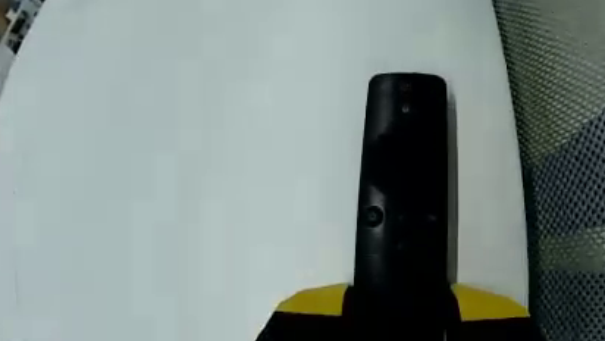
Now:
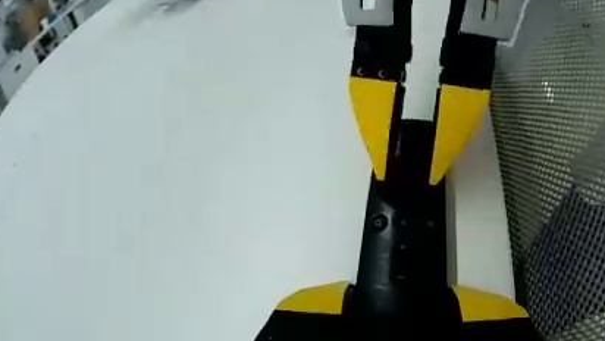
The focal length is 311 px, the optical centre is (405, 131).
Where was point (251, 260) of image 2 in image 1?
[255, 255]
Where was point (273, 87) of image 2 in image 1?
[241, 34]
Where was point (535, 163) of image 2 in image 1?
[549, 107]
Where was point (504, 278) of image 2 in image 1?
[514, 252]
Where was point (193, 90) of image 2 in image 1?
[157, 55]
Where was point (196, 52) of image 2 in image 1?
[155, 5]
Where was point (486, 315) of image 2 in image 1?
on the gripper
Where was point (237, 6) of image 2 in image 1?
out of view
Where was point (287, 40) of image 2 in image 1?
out of view
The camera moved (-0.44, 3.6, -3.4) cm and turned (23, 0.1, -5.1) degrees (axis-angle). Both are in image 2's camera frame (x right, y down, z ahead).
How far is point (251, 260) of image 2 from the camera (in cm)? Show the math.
Same point in image 1: (255, 255)
Lens distortion: too large to triangulate
Depth ≈ 13.3 cm
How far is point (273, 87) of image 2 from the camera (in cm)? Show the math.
Same point in image 1: (241, 34)
Lens distortion: too large to triangulate
Depth ≈ 23.0 cm
